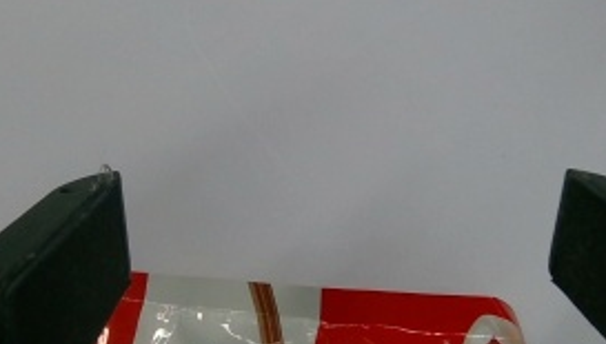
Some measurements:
For point (456, 307) and point (325, 25), whose distance to the camera is larger?

Point (325, 25)

For point (27, 322) and point (518, 183), whose distance to the camera is larger?

Point (518, 183)

For point (505, 89) and point (513, 265), whose distance to the camera is larger?

Point (505, 89)

Find the distance between point (505, 89) and point (27, 322). (Unit: centimeters)

20.0cm

If you measured straight from point (56, 94) to point (325, 25) with a ruler, what would you get (centimeters)?

13.3cm

What depth would a depth sensor at the camera report for point (56, 94) (centimeters)?

22.2cm

distance point (518, 183) and point (456, 307)
(Unit: centimeters)

6.6cm

